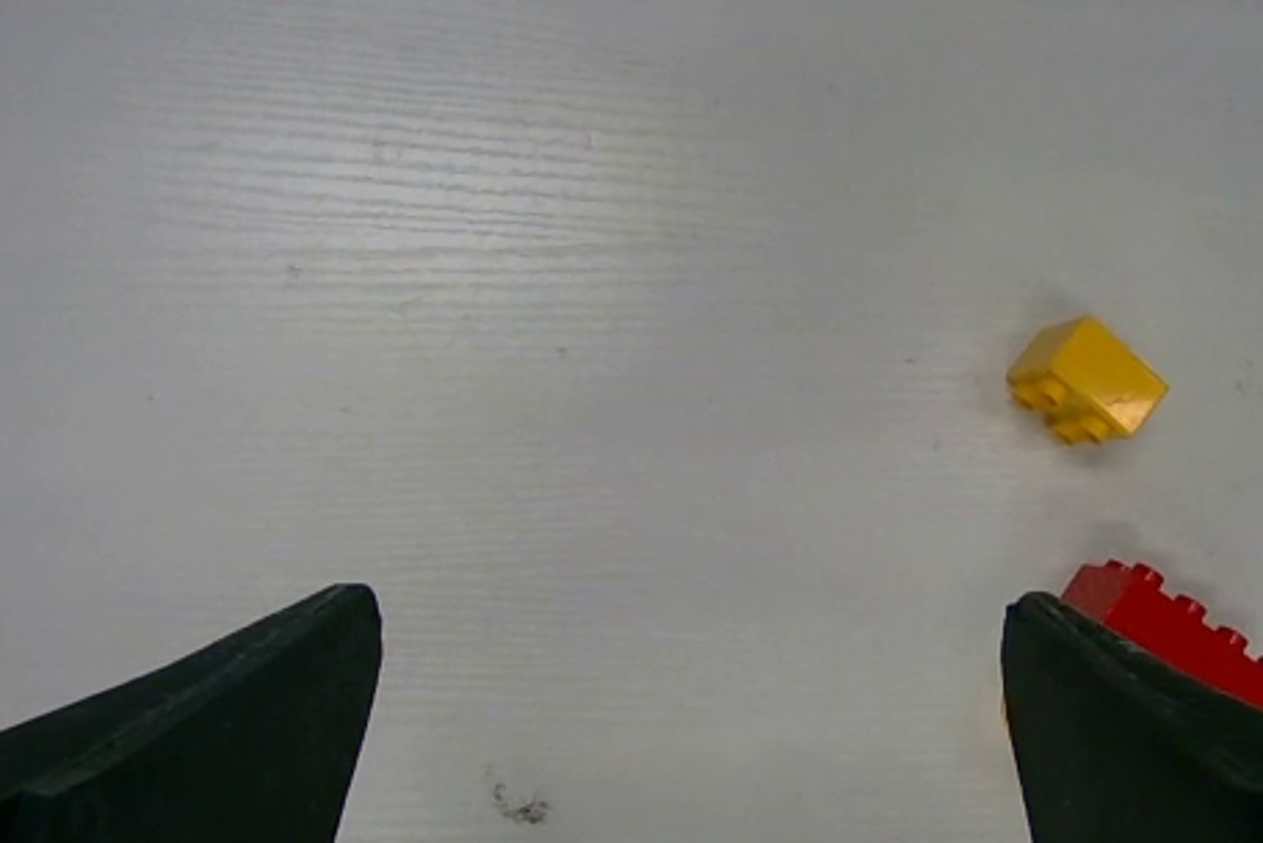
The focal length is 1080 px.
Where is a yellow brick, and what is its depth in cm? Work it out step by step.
Pixel: (1087, 377)
Edges: (1031, 338), (1137, 431)
Span in pixels = √((1137 - 1031)² + (431 - 338)²) = 141 px
Real span ≈ 4.1 cm
Distance from the camera = focal length · real span / span in pixels = 1080 · 4.1 / 141 = 31.4 cm
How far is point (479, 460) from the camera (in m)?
0.302
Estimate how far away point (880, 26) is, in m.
0.318
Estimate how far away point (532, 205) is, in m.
0.304
